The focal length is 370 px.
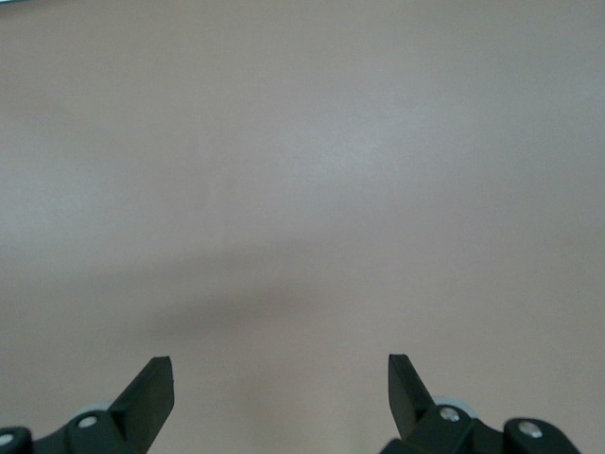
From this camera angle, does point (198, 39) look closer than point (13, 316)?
Yes

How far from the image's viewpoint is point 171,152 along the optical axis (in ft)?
2.023

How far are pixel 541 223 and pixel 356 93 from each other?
384 millimetres

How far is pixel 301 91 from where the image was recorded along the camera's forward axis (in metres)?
0.601

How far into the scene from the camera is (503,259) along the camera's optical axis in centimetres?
62.8

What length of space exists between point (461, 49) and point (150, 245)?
0.615 meters

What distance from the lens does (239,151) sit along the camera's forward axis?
0.616 metres

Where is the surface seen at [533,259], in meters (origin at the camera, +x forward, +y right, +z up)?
(0.627, 0.395, -0.054)

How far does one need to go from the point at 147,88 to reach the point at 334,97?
310 millimetres

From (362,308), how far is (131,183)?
45.4cm

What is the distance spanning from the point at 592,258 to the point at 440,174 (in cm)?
30.3

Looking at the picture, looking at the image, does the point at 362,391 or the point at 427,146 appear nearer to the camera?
the point at 427,146

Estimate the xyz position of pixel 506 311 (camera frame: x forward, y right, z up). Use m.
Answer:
(0.639, 0.354, -0.146)

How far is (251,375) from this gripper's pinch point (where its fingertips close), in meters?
0.545

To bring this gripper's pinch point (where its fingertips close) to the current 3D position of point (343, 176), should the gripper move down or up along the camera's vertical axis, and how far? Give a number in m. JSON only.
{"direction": "up", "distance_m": 0.147}

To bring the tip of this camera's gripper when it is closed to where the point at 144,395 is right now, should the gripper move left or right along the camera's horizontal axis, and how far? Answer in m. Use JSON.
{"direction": "left", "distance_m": 0.044}

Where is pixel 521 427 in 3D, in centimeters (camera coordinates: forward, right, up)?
(9.7, 5.8, -5.3)

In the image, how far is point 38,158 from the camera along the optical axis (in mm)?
620

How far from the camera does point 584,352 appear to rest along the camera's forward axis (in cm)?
64.5

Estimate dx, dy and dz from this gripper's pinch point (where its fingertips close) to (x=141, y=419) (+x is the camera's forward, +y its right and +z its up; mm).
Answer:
(-42, -44, -4)

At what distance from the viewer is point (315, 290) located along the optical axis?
0.640 metres

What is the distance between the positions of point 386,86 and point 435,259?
0.302 meters

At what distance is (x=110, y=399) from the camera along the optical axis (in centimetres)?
67.0

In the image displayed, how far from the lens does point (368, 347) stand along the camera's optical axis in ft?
2.134
